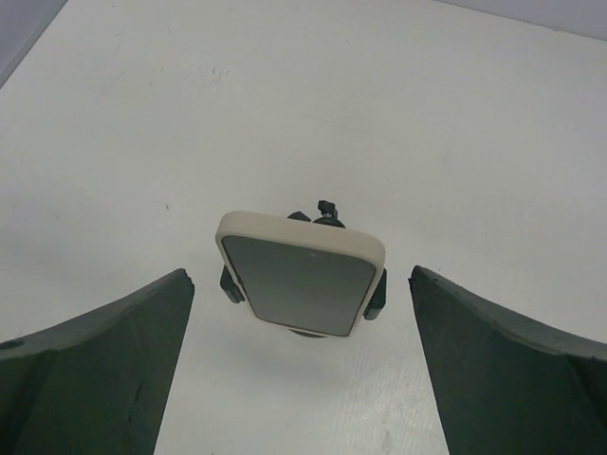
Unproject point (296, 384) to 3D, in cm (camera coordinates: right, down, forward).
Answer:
(-0.8, 15.2, 36.8)

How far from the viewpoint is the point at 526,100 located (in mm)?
482

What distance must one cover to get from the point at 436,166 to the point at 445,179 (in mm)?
20

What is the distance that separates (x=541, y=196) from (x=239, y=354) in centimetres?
39.0

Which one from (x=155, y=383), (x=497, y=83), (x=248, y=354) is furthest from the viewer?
(x=497, y=83)

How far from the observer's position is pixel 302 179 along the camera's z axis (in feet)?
1.462

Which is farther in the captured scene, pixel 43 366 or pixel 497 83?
pixel 497 83

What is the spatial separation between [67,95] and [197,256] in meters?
0.300

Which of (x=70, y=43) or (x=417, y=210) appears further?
(x=70, y=43)

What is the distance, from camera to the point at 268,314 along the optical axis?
25.2 centimetres

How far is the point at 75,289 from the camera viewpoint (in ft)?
1.320

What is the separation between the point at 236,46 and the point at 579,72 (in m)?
0.471

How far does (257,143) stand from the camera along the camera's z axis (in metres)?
0.463

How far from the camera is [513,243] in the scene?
416 millimetres

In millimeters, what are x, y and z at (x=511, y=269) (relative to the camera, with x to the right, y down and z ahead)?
(229, 41, 406)

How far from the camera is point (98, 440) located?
0.272 feet

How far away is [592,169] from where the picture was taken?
447mm

